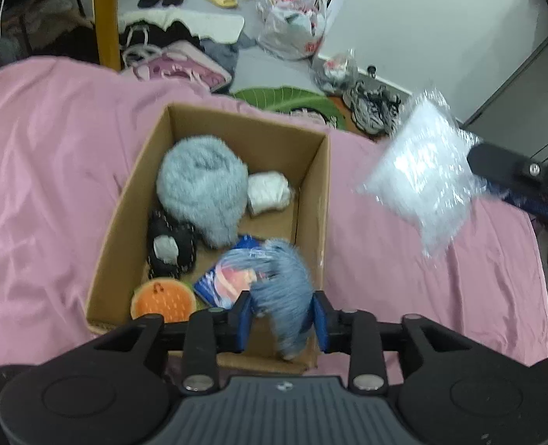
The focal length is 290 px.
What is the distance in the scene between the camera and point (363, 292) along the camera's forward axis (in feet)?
0.983

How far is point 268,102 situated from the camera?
1.020 m

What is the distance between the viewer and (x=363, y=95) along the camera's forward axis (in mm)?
1042

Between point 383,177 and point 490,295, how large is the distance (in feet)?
1.210

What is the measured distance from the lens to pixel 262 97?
1.025 metres

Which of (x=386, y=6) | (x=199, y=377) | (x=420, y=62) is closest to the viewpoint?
(x=199, y=377)

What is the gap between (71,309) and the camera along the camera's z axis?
0.687ft

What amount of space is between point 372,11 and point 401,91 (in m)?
0.439

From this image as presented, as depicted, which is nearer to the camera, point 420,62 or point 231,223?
point 231,223

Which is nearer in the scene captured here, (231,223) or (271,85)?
(231,223)

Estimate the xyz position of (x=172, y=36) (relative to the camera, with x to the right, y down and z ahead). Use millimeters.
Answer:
(-410, -743, 937)

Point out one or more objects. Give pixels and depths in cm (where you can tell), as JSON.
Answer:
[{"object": "blue printed packet", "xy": [224, 276]}, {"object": "open cardboard box", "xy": [318, 202], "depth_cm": 23.3}, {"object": "pink bedspread", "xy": [45, 171], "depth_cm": 26.0}]

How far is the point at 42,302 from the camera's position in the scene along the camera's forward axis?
0.204 metres

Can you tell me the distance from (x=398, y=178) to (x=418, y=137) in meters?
0.024

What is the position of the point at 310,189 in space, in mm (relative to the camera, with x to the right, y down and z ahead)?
(34, -31, 267)

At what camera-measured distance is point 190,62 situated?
88.5 centimetres

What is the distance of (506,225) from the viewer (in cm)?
41.3

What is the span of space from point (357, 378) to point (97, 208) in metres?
0.296
